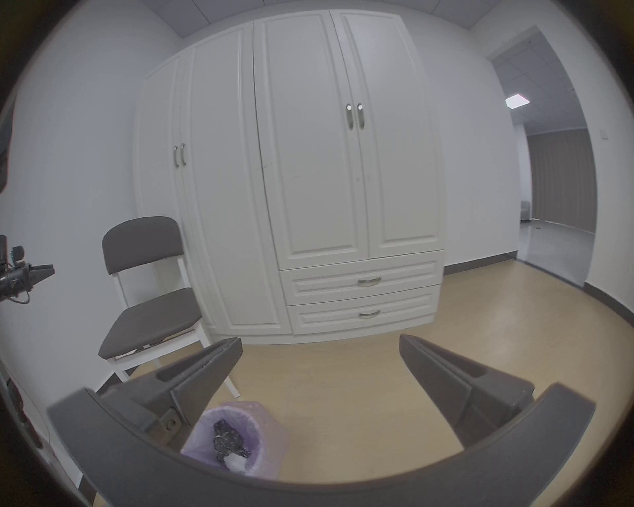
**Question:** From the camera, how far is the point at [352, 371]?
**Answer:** Its depth is about 665 millimetres.

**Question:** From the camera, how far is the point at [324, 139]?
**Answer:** Its depth is about 599 millimetres.

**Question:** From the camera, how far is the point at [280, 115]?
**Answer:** Its depth is about 568 millimetres.

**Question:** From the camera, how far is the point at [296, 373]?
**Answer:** Its depth is about 690 millimetres.

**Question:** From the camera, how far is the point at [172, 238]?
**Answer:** Its depth is about 645 millimetres.

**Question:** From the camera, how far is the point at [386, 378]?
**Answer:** Its depth is about 596 millimetres.

